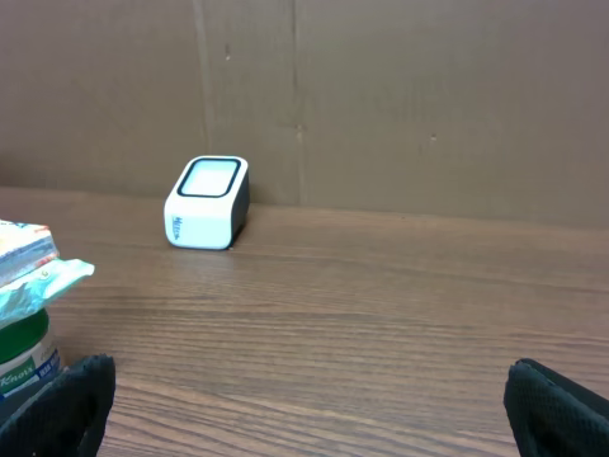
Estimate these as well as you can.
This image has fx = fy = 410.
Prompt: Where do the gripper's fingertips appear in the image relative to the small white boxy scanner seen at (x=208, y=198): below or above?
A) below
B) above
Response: A

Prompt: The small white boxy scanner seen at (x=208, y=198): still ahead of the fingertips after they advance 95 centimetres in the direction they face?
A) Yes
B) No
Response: B

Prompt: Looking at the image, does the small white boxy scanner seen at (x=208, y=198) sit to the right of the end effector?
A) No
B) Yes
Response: A

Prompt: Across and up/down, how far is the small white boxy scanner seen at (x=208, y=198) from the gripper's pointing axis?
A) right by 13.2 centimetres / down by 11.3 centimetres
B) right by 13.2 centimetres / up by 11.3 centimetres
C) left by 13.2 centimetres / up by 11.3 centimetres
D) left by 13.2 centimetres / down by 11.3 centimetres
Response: D

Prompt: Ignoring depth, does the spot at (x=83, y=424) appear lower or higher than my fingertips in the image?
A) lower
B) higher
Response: A

